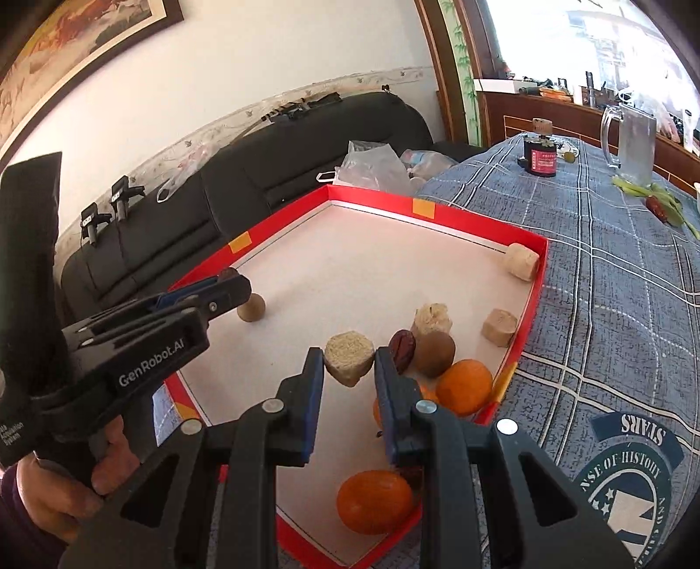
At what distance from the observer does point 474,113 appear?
1081 millimetres

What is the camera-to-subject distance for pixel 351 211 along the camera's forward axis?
0.303m

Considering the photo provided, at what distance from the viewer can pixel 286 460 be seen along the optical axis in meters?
0.064

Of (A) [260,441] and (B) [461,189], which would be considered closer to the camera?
(A) [260,441]

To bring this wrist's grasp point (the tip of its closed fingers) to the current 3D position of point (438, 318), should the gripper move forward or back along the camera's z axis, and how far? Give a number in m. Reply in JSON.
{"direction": "forward", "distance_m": 0.026}

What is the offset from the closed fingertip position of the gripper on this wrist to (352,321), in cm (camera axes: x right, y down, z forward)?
(0.3, -1.4, 5.8)

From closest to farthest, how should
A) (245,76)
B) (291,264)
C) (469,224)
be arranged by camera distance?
(469,224)
(291,264)
(245,76)

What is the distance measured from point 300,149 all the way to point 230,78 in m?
0.509

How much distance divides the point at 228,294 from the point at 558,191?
0.398 meters

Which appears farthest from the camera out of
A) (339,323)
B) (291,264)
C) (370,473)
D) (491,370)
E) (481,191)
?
(481,191)

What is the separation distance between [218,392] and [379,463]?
0.116 m

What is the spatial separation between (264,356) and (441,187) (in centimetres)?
28.3

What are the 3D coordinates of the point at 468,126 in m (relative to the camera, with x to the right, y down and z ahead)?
(0.673, -0.898, 1.172)

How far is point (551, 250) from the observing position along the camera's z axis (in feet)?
0.644

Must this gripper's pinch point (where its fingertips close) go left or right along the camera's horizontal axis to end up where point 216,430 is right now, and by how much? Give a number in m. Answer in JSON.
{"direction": "left", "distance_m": 0.040}

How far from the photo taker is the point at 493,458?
2.25 inches

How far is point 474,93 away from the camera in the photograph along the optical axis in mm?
986

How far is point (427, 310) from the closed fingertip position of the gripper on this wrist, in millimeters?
62

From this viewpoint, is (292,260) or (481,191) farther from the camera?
(481,191)

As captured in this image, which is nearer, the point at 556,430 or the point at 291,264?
the point at 556,430

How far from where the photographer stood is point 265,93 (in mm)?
920

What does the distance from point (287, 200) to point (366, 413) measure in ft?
2.985

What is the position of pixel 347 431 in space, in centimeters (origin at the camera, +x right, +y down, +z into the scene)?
(0.0, 7.6, 13.1)

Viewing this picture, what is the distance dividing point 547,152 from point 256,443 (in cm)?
45.5

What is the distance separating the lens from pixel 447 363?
132 mm

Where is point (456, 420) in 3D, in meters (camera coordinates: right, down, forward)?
(0.033, 0.039, 0.069)

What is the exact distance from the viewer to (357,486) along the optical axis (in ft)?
0.292
